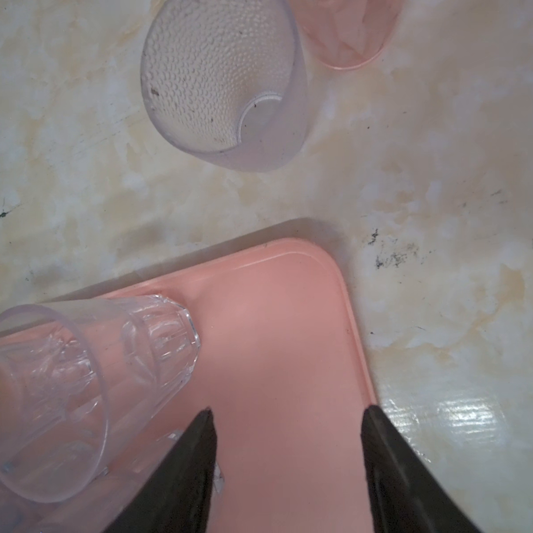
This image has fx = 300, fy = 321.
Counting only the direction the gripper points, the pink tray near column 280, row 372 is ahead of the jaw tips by 3 inches.
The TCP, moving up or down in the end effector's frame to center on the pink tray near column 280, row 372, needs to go 3 inches down.
